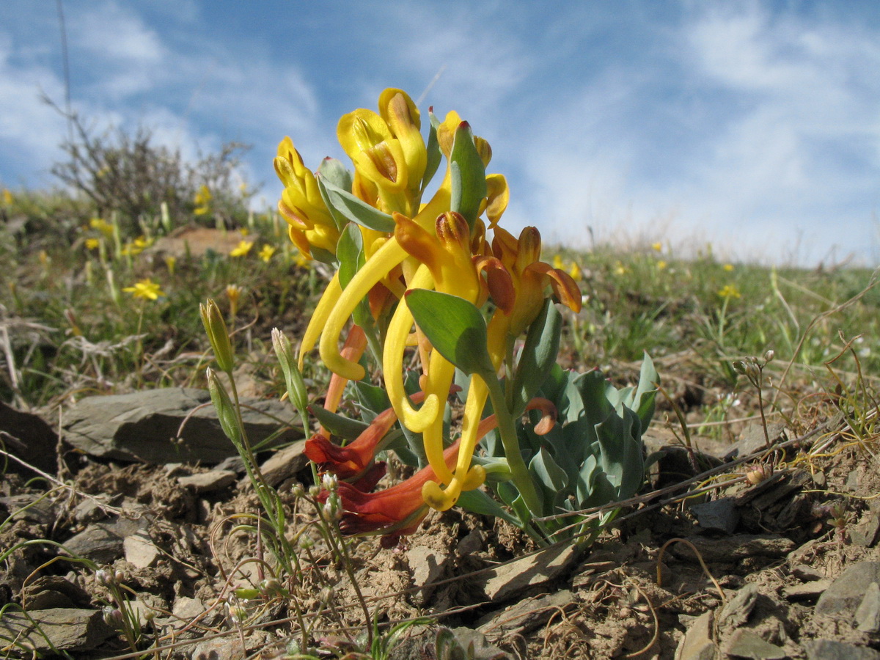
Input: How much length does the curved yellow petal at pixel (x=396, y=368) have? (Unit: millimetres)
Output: 52 millimetres
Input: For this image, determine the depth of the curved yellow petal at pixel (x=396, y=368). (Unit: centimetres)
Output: 18.7 centimetres
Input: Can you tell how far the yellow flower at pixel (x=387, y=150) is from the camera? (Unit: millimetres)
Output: 195 millimetres
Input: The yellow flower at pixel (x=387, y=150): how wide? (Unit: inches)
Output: 0.8 inches
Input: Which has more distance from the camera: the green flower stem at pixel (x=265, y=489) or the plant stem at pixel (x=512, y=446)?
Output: the green flower stem
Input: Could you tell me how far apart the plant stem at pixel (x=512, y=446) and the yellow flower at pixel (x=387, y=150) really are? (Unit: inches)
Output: 3.4 inches
